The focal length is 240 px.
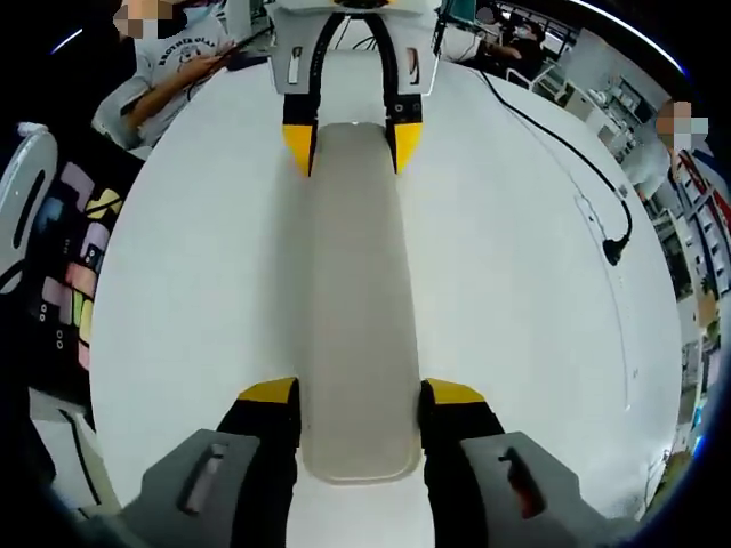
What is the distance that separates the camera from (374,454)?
79 mm

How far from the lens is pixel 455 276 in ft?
0.515

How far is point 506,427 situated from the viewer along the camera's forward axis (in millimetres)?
117

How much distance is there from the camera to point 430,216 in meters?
0.175

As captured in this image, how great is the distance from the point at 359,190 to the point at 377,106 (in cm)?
18.8

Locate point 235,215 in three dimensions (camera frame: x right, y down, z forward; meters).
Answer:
(-0.098, -0.045, 0.162)

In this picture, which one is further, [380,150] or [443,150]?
[443,150]

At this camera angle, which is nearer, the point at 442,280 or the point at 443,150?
the point at 442,280

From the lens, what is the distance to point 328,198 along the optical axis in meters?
0.126

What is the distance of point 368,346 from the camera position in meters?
0.099

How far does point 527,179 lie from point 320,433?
0.299 metres

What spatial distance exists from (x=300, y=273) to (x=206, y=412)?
0.112m

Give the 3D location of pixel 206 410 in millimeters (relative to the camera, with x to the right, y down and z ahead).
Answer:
(-98, 85, 108)

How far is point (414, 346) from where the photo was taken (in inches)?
3.98

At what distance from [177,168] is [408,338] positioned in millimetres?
272

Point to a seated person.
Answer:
(160, 74)

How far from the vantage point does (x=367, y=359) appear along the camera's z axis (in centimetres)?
9.7
